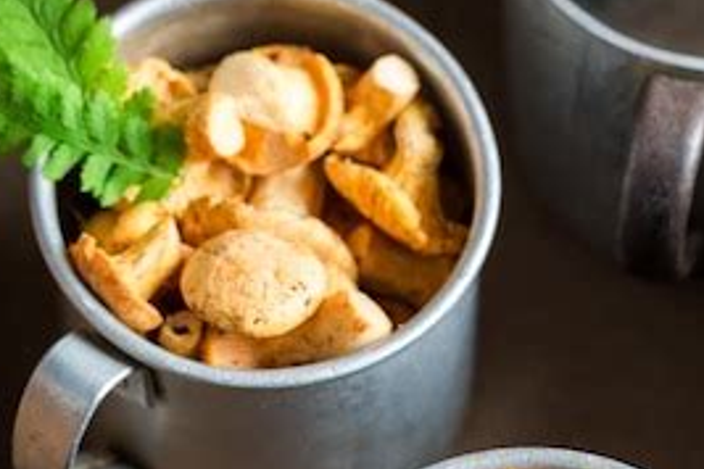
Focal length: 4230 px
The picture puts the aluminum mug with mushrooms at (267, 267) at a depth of 71.8 centimeters.
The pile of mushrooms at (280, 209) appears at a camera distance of 74.5 centimeters.
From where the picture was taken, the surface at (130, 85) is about 75.0 centimeters away.
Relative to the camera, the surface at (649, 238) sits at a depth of 73.9 centimeters.
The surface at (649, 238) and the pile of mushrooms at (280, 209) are 6.5 centimeters apart.
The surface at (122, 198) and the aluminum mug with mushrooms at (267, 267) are 3.4 centimeters apart.
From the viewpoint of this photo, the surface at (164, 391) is 72.4 centimeters away.
